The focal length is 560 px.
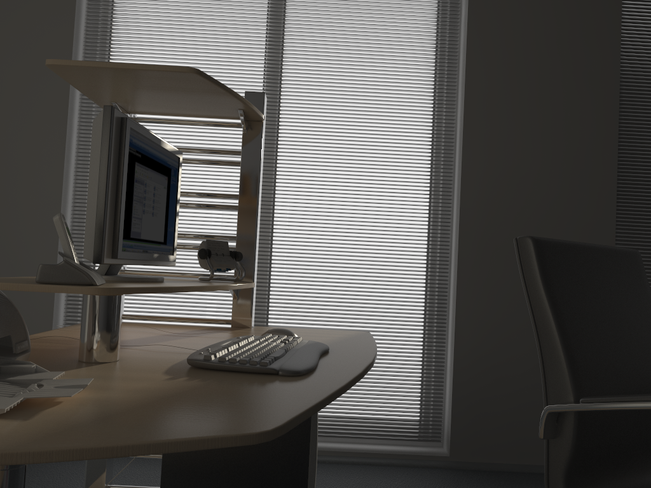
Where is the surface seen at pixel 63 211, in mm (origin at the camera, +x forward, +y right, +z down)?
(2852, -1323, -162)

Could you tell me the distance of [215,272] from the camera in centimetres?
288

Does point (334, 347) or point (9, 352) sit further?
point (334, 347)

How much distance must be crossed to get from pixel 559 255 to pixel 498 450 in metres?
1.85

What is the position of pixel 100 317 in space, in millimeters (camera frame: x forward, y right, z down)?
(1159, -462, 151)

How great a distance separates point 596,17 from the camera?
291cm

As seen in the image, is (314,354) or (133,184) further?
(133,184)

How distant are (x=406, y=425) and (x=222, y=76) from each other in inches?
81.4

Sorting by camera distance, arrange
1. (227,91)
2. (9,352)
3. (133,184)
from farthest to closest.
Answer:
(227,91), (133,184), (9,352)

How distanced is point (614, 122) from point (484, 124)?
673mm

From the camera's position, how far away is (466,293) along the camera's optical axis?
2.84 meters

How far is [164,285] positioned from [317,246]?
1581 millimetres

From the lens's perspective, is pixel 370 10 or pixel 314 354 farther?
pixel 370 10

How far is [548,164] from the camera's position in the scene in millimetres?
2875

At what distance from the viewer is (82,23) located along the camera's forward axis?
295 centimetres

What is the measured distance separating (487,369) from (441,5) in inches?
76.8

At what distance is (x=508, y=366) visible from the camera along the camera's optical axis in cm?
283

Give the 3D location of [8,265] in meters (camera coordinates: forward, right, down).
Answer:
(2.80, -1.58, 0.11)

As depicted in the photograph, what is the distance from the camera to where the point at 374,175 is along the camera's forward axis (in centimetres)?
304

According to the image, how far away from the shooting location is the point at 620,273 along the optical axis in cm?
142

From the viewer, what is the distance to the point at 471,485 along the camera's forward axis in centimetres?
256

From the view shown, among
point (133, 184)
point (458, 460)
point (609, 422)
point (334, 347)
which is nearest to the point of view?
point (609, 422)

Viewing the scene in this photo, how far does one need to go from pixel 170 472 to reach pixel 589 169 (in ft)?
7.92
